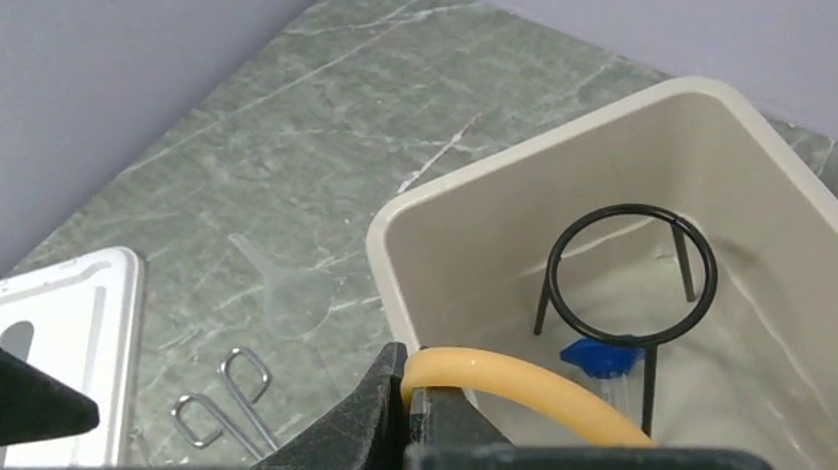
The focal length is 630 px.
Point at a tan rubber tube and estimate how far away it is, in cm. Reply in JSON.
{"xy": [466, 368], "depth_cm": 11.3}
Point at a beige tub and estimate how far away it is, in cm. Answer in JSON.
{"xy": [824, 375], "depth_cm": 33.1}
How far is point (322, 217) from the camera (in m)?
0.55
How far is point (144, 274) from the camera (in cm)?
56.5
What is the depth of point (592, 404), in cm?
10.5
